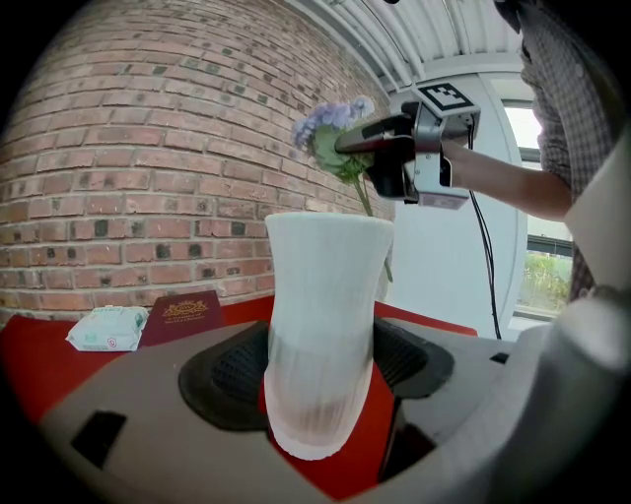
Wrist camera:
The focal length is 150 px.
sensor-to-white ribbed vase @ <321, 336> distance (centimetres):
6
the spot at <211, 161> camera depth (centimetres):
32
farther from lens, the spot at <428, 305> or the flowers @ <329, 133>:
spot at <428, 305>
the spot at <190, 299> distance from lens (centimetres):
27
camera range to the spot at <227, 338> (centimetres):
6
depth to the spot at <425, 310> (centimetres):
115
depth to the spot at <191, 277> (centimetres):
33
